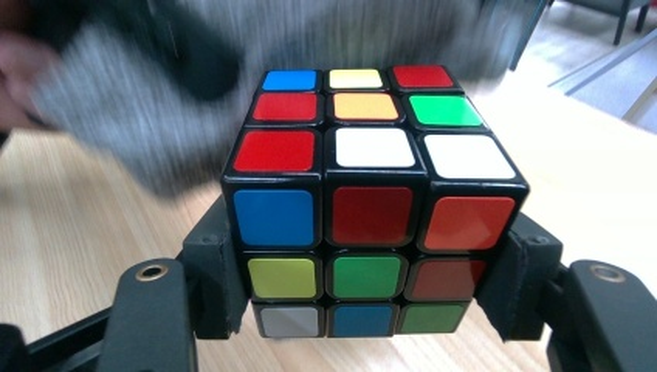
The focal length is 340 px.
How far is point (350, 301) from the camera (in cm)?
8.6
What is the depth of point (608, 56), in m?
2.29
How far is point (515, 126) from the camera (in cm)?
38.0
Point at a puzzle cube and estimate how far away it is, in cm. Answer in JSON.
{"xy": [372, 210], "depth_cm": 6.7}
